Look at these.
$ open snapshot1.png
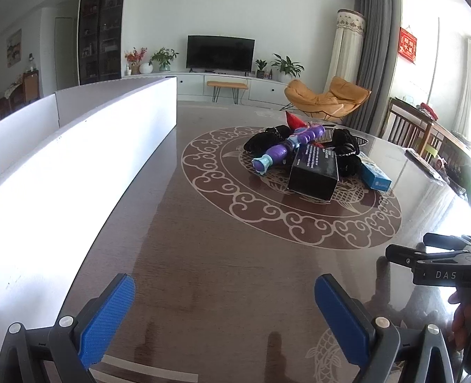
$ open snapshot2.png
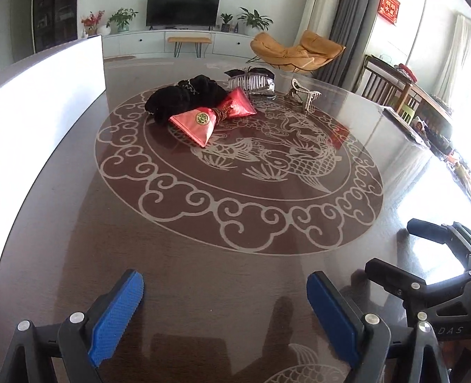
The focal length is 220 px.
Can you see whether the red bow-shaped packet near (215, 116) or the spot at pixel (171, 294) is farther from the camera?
the red bow-shaped packet near (215, 116)
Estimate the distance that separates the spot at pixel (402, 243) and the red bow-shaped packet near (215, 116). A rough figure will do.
approx. 238 mm
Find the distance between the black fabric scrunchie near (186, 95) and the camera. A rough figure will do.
approx. 217 mm
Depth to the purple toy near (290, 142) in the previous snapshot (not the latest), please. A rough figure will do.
approx. 278 mm
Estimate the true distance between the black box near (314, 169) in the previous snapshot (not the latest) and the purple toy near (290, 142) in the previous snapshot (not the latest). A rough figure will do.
approx. 62 mm
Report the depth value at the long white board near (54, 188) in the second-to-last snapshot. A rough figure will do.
approx. 101 mm
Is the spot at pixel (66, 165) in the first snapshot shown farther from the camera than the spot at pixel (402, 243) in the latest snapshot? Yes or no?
no
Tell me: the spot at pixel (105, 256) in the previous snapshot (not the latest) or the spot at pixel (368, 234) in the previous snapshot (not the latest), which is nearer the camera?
the spot at pixel (105, 256) in the previous snapshot (not the latest)
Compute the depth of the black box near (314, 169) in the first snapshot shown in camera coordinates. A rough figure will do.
approx. 233 mm
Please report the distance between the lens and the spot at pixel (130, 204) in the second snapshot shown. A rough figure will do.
approx. 146 mm
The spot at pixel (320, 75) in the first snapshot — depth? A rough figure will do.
approx. 2480 mm
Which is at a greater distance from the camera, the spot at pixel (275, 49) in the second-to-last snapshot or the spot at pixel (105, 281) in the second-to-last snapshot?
the spot at pixel (275, 49) in the second-to-last snapshot
